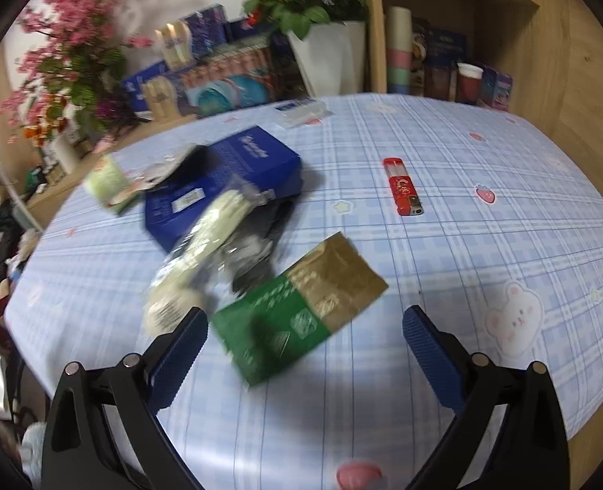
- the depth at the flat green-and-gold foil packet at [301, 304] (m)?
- 0.149 m
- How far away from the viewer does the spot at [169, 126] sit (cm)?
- 60.7 cm
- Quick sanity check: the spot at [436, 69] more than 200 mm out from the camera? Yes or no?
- yes
